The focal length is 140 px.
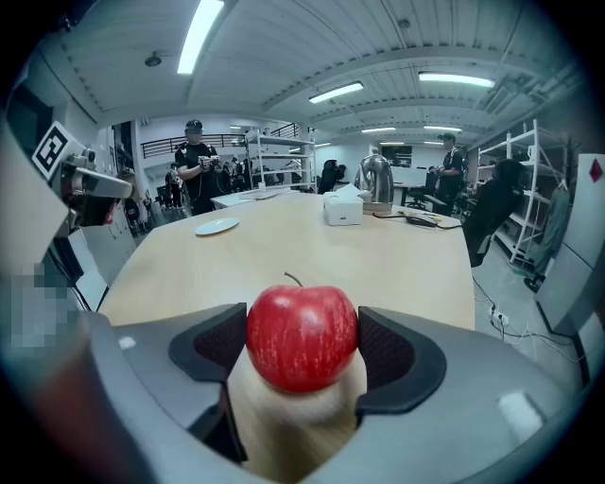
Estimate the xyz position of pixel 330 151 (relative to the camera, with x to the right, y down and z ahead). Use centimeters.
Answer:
(119.5, -362.8, 547.9)

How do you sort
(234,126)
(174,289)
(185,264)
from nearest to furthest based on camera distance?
(174,289), (185,264), (234,126)

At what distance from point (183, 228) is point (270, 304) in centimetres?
63.4

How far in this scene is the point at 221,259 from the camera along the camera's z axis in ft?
0.874

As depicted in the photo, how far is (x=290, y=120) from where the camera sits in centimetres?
360.8

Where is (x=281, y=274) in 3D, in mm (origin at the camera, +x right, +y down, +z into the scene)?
(-33, 58, 219)

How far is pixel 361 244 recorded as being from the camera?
11.45 inches

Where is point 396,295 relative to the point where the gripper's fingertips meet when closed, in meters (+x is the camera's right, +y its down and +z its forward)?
(0.129, 0.022, 0.052)

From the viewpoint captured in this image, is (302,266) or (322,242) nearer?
(302,266)

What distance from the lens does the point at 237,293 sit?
7.19 inches

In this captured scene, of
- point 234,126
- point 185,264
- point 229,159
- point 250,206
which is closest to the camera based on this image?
point 185,264

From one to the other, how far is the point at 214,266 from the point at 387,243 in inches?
14.06

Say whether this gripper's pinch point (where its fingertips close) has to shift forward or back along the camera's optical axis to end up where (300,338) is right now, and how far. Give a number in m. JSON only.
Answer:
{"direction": "back", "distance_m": 0.048}

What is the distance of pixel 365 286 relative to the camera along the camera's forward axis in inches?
7.10

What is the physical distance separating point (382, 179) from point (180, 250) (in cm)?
65.5

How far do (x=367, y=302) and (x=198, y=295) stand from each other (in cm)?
23.4

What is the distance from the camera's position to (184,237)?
1.300ft

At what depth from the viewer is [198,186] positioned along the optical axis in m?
1.208

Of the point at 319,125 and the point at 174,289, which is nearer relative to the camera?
the point at 174,289

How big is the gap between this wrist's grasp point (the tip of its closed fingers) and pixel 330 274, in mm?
117

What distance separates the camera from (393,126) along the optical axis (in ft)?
12.404

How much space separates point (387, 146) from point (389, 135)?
1.572 ft

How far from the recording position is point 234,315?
7.1 cm

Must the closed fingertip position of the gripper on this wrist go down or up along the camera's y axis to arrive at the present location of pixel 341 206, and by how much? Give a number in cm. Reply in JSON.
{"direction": "up", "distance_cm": 13.6}

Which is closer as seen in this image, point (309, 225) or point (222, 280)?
point (222, 280)

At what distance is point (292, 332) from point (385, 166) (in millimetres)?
548

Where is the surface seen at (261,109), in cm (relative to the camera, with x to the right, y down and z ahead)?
(-106.0, -334.1, 291.4)
